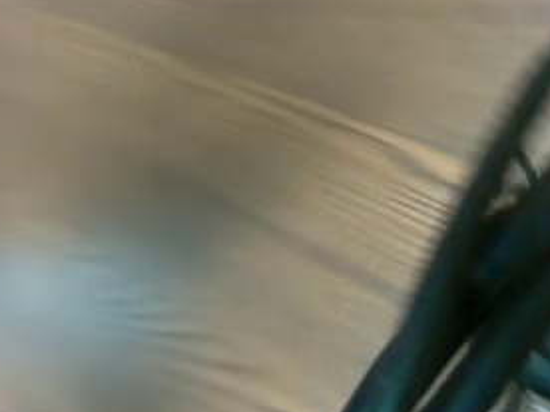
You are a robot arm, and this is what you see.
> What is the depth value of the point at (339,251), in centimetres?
36.5 cm.
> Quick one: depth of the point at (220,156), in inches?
17.1 in.
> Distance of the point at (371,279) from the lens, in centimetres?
34.9 cm.
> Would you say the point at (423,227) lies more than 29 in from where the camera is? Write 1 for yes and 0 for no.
0
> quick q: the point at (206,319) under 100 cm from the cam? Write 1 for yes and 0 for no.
1
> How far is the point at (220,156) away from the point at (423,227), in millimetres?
159 mm.
